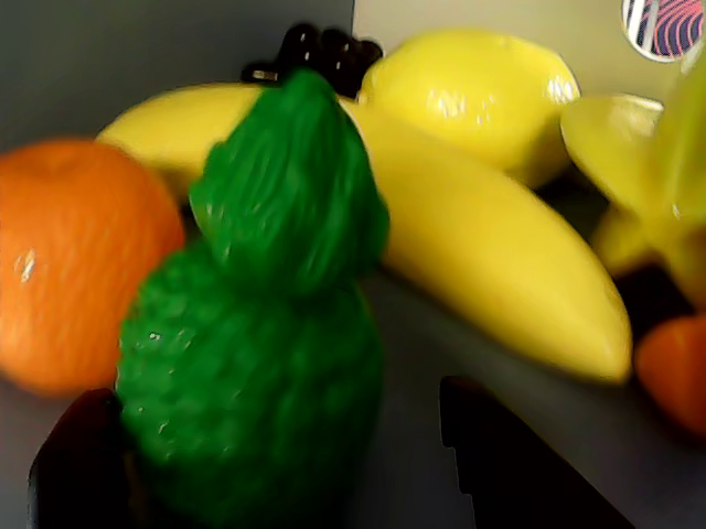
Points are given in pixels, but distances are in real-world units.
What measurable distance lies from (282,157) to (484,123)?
0.13 metres

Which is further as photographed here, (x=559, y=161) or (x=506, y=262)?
(x=559, y=161)

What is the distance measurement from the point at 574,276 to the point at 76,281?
97 mm

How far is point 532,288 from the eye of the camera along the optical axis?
5.91 inches

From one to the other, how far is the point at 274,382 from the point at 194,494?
0.02 meters

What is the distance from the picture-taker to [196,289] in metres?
0.10

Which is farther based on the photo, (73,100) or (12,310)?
(73,100)

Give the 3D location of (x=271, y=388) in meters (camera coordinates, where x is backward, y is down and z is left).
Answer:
(-0.101, 0.018, 0.015)

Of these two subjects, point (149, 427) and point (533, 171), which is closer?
point (149, 427)

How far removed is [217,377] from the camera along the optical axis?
100 mm

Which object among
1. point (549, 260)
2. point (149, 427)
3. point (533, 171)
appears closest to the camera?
point (149, 427)

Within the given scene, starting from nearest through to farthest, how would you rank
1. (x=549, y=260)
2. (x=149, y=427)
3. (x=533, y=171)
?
(x=149, y=427) → (x=549, y=260) → (x=533, y=171)

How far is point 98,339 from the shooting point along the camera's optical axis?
0.416 feet

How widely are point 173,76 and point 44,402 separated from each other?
15.6 centimetres

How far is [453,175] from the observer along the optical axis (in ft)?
0.56

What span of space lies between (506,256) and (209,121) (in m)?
0.09

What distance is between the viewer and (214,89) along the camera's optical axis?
0.682 feet

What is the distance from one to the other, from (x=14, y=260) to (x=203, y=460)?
51 mm

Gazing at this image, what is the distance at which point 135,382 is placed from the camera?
10.5cm

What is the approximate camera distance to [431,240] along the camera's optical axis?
164 mm

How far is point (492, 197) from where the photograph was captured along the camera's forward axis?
165 mm

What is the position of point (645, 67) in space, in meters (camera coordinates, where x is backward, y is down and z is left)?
(-0.232, -0.064, -0.088)

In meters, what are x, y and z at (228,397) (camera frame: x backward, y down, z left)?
(-0.100, 0.019, 0.021)
